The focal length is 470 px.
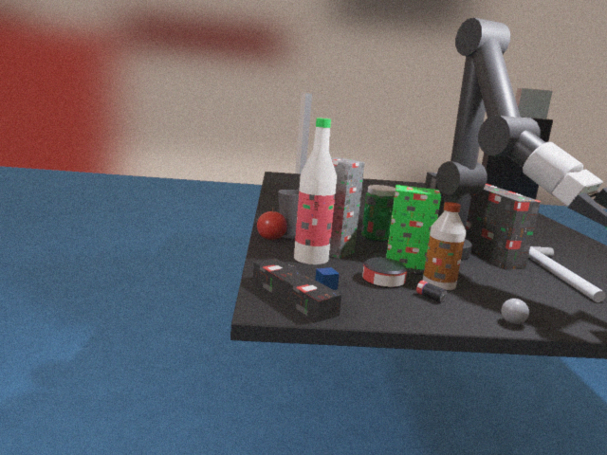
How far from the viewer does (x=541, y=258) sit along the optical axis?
1.111 m

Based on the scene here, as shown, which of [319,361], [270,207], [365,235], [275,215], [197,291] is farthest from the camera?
[197,291]

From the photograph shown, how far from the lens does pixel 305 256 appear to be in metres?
1.006

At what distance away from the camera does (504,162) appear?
2361mm

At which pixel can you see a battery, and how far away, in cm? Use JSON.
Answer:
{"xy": [432, 291], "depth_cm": 86.7}

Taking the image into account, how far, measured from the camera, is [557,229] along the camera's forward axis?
148.1cm

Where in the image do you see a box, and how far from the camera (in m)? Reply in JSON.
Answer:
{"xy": [412, 225], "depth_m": 1.007}

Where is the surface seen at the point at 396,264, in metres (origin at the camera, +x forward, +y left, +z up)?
(0.942, -0.186, -0.074)

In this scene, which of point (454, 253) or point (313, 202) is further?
point (313, 202)

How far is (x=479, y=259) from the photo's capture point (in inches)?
44.61

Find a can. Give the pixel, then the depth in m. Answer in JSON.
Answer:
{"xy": [384, 272], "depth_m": 0.904}

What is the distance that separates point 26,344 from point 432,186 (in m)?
1.675

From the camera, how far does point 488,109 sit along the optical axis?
0.941 meters

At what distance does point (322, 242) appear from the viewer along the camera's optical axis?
1.001m

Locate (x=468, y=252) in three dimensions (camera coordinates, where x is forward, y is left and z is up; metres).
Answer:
(1.116, -0.387, -0.059)

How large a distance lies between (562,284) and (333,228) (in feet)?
1.647

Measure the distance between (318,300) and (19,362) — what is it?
5.014 feet

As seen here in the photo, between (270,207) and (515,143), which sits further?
(270,207)

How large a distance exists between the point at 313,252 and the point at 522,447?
1.088 metres

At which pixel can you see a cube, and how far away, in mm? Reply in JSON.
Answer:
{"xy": [327, 277], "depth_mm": 871}

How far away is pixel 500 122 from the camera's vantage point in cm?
88.8
